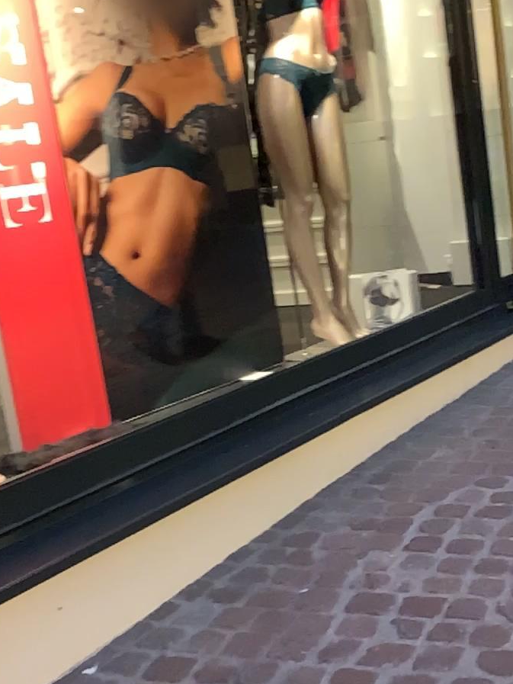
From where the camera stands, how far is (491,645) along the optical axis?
8.16 feet

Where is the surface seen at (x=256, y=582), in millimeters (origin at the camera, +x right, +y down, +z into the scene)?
(1, 586, 2971)

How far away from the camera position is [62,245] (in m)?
3.74

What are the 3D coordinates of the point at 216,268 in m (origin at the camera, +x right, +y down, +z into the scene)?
(-0.14, -0.26, 4.33)

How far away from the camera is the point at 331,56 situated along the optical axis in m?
4.54

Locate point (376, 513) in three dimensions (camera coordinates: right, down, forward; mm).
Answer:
(327, 467, 3291)

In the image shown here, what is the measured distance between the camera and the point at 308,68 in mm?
4490

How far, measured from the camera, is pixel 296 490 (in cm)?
341

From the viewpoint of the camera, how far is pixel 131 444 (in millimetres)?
3176

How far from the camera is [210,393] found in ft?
13.3

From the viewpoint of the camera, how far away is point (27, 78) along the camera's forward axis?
365 cm

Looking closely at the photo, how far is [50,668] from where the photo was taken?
2.64 m
